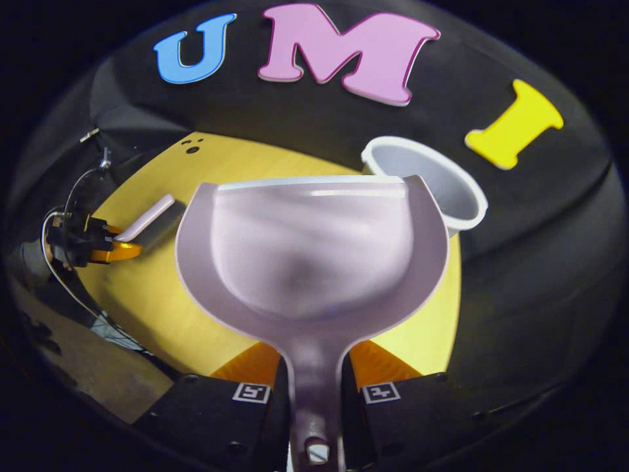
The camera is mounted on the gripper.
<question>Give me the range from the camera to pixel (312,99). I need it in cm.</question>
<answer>41.4 cm</answer>
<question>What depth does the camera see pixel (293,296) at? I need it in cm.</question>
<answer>15.7 cm</answer>
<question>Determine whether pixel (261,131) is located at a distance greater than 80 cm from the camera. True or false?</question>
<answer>False</answer>
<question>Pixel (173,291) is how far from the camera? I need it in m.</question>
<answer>0.352 m</answer>
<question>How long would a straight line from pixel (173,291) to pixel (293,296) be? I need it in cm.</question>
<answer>34.8 cm</answer>
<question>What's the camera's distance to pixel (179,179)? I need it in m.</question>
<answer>0.543 m</answer>
